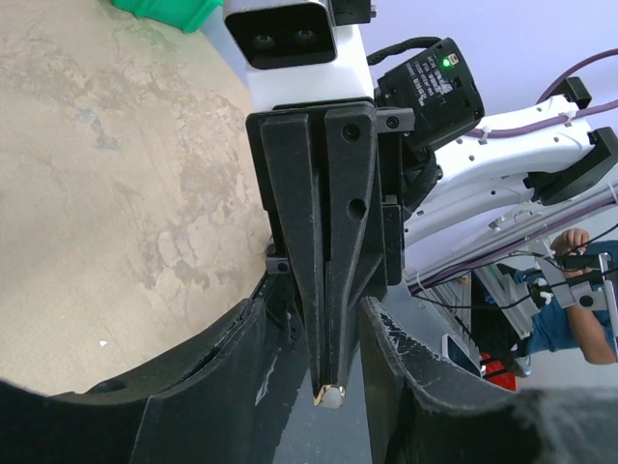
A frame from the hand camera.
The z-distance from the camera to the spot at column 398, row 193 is 21.7 centimeters.
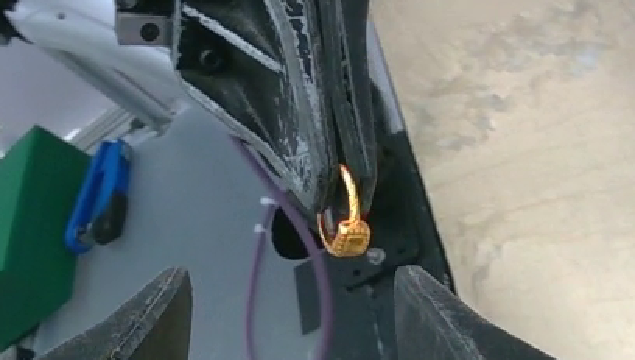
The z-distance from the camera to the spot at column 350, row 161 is 15.8 centimeters.
